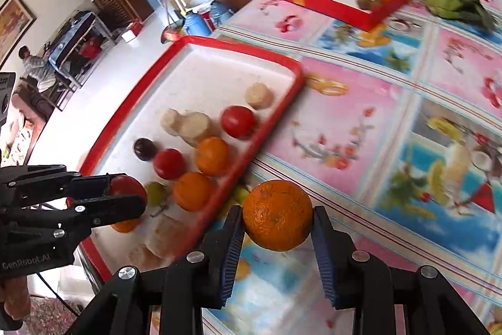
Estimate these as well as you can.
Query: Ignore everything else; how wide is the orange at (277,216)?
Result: 34 mm
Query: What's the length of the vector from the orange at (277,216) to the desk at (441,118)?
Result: 187 mm
